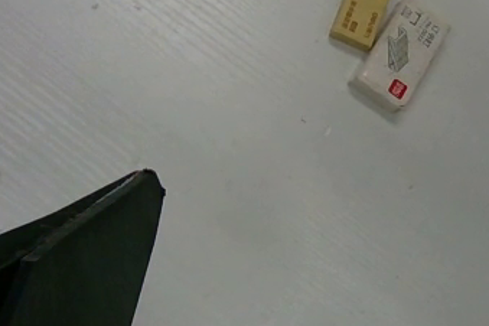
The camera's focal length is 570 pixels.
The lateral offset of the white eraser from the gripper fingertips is 43 millimetres to the right.
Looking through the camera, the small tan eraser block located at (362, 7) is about 292 millimetres away.
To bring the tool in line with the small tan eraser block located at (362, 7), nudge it right.
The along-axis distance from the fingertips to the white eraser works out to 136 millimetres.
